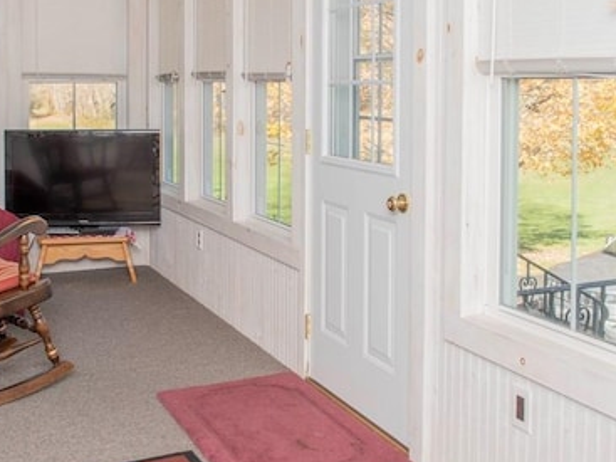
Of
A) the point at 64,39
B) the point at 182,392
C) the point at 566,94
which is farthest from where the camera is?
the point at 64,39

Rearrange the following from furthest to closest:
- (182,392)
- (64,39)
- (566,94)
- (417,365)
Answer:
(64,39)
(182,392)
(417,365)
(566,94)

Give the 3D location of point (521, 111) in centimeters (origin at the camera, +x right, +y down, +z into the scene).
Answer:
(62, -35, 286)

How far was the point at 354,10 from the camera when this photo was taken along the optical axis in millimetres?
3801

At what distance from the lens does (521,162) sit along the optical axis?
2.88 metres

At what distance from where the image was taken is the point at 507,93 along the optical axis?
290 cm

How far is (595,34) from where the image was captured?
2.45 metres

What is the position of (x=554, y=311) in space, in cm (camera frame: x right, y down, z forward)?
(69, 23, 279)

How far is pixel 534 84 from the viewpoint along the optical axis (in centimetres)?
279

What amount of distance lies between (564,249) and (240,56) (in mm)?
2651

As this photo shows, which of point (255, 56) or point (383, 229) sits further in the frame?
point (255, 56)

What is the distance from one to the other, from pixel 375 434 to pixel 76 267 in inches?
140

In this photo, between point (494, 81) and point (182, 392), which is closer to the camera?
point (494, 81)

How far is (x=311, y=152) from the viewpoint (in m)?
4.11

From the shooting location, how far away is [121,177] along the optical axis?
6196 mm

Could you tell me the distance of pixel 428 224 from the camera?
3.20 metres

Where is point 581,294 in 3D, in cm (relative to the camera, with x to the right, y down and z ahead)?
(73, 17, 267)

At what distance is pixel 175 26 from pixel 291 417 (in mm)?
3125

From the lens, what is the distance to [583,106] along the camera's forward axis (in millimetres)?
2599

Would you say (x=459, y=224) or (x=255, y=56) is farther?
(x=255, y=56)

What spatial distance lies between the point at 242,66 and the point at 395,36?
5.53ft

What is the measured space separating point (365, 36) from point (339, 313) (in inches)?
43.5

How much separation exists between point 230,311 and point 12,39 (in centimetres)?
252
